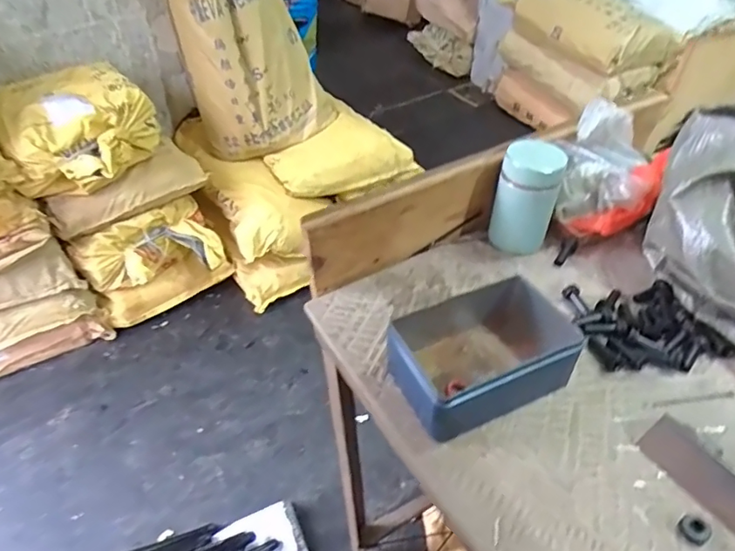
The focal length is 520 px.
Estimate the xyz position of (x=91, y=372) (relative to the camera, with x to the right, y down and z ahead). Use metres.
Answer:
(-0.870, 0.306, 1.646)

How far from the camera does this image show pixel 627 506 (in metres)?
0.396

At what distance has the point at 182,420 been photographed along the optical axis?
145.0cm

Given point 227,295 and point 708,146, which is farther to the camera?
point 227,295

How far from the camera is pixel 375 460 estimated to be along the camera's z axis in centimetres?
128.3

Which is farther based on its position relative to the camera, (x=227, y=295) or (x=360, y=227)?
(x=227, y=295)

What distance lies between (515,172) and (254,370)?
1261 millimetres

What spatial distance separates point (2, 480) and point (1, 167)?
82.0 centimetres

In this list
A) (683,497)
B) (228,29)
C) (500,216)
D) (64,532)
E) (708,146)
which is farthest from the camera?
(228,29)

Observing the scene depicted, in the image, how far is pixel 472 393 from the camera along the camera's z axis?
0.404m

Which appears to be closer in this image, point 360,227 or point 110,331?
point 360,227

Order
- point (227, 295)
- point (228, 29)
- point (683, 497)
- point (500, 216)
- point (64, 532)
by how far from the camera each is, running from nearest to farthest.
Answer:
point (683, 497), point (500, 216), point (64, 532), point (228, 29), point (227, 295)

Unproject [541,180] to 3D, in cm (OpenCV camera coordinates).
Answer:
(18.8, -10.3, 56.5)

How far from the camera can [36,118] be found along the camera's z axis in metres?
1.368

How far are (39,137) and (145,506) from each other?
3.315 ft

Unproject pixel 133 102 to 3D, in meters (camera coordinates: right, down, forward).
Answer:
(-0.653, -0.484, 1.461)

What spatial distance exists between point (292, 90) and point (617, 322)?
5.032 feet

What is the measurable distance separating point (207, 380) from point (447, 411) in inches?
54.39

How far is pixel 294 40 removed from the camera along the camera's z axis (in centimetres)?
172.4

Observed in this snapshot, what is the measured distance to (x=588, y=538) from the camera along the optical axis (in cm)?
37.9

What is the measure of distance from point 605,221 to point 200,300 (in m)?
1.517

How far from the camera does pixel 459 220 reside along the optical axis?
0.630 m

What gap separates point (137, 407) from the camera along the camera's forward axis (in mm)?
1527
